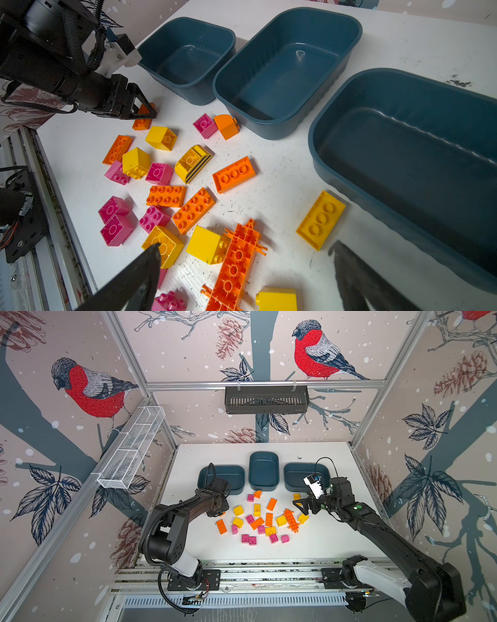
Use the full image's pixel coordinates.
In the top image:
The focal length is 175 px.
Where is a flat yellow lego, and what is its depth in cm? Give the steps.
Location: (320, 219)
Opposite edges: (307, 242), (335, 198)
Span in the image = √((335 - 307)² + (242 - 198)²) = 52 px
True span ≈ 6.3 cm
Distance from the camera = focal length × true span / span in the image = 175 × 6.3 / 52 = 21.2 cm
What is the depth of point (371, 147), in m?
0.248
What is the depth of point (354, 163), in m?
0.245
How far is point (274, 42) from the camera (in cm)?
36.3
